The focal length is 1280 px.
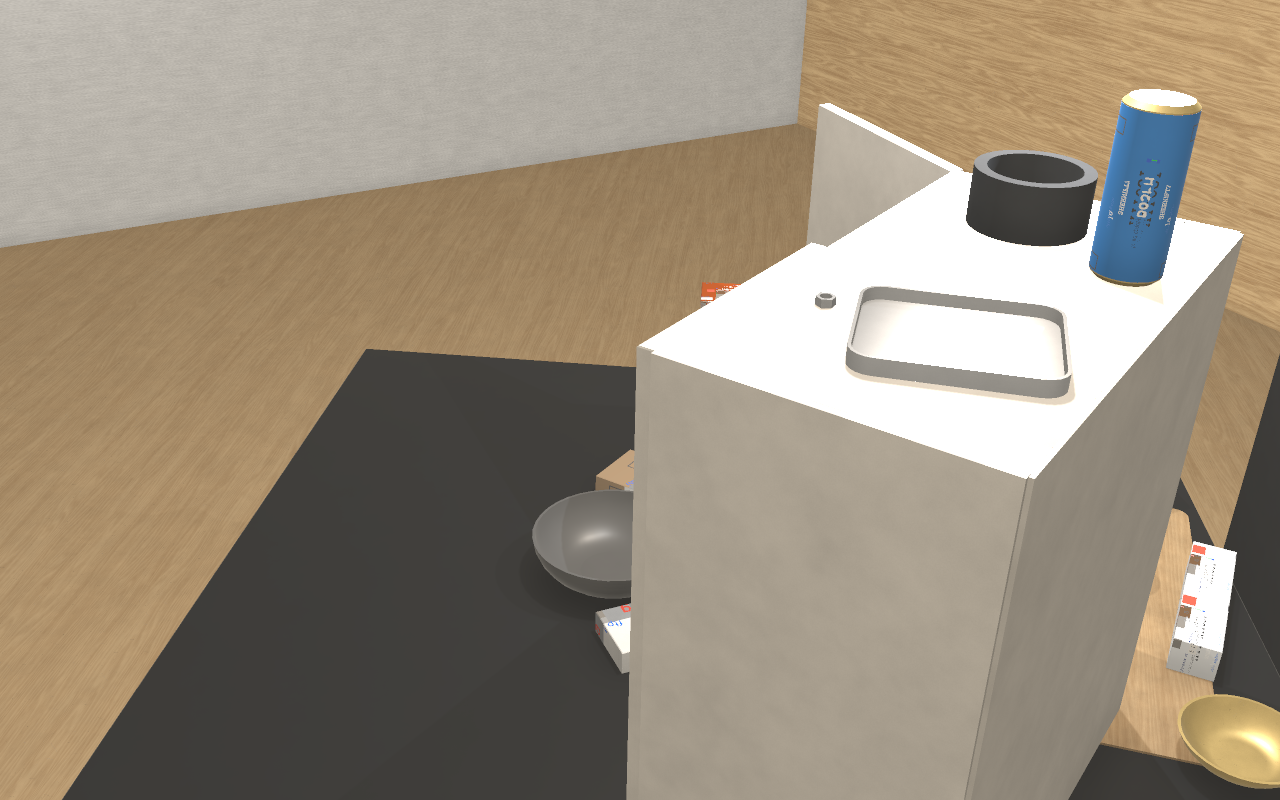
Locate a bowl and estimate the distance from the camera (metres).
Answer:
(1234, 738), 1.242 metres

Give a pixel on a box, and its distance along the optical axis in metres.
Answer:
(1202, 612), 1.358 metres

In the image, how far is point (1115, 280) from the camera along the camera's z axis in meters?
0.938

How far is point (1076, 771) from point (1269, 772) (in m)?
0.199

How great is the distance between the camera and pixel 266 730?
4.042 feet

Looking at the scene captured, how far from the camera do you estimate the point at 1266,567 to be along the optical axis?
5.947ft

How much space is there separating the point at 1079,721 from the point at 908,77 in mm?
4056

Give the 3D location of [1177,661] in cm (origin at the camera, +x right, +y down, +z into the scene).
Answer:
(55.8, 27.1, 132.8)

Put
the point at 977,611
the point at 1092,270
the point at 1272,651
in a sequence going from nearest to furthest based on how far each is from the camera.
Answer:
the point at 977,611 → the point at 1092,270 → the point at 1272,651

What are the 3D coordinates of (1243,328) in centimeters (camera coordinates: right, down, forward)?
(175.4, -20.8, 372.0)

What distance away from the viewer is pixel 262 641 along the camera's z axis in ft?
4.423

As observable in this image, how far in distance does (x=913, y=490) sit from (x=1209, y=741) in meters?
0.687

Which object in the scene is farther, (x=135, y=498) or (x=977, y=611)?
(x=135, y=498)

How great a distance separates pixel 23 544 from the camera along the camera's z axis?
2.646 m

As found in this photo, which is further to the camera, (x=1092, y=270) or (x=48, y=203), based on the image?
(x=48, y=203)

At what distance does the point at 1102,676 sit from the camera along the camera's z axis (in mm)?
1121

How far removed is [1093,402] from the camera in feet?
2.558

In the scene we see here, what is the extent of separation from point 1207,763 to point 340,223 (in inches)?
141.92

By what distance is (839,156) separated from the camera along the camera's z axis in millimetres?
1339
